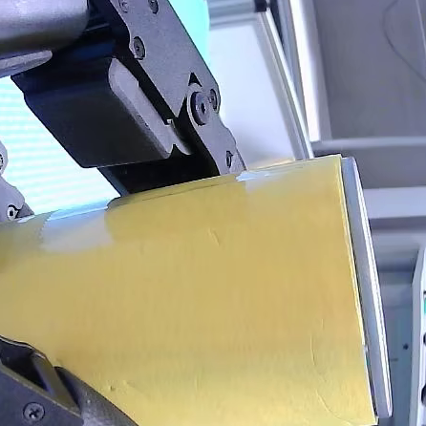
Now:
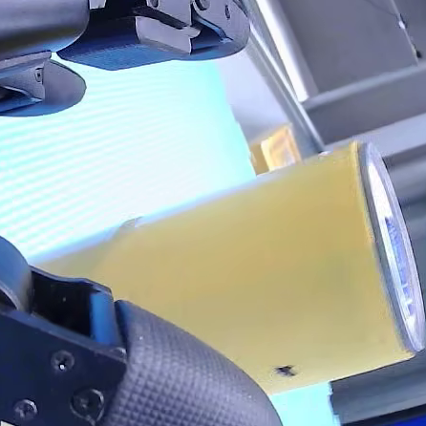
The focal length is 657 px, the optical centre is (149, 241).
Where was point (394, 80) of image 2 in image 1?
[409, 146]
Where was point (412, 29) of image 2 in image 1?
out of view
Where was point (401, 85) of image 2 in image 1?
[415, 152]
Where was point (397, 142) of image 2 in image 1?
[396, 207]
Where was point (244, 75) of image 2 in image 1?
[262, 101]
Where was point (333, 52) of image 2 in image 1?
[357, 102]
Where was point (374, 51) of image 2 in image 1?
[398, 112]
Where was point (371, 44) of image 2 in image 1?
[396, 104]
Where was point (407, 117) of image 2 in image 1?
[413, 185]
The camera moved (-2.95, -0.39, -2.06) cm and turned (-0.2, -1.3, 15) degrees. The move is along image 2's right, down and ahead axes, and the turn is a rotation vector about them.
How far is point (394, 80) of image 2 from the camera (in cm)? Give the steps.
In image 1: (409, 146)
Lens distortion: too large to triangulate
Depth: about 231.2 cm
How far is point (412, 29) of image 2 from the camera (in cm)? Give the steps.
In image 1: out of view, so can't triangulate
Depth: about 222.9 cm
